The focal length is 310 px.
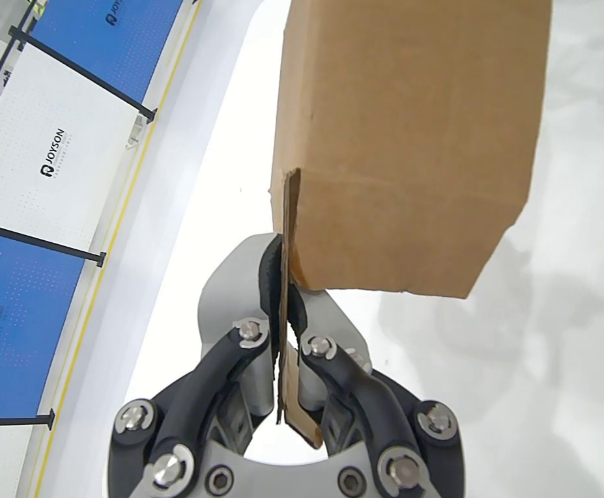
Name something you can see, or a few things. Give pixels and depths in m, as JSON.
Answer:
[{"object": "carton", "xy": [413, 108], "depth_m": 0.094}]

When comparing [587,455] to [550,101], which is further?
[550,101]

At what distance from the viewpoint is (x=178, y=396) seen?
2.76 inches

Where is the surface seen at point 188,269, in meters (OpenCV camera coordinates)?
(-0.187, 0.033, 0.505)

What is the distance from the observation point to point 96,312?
223.7 centimetres

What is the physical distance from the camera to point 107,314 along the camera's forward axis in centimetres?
209.9

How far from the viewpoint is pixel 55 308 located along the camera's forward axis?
7.478 feet

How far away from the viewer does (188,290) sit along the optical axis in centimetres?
48.6

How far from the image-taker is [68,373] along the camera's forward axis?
2244 millimetres

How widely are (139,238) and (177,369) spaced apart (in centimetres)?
196.7

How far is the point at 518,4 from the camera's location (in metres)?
0.098

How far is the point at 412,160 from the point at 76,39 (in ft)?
10.769

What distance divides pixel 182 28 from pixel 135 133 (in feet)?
3.857

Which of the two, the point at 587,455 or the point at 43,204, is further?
the point at 43,204

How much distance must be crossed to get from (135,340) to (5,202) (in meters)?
1.444

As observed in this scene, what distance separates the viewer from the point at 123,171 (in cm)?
260.7

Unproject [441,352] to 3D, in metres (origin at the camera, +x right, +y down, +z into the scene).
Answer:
(0.111, 0.082, 0.249)

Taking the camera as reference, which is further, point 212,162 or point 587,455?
point 212,162
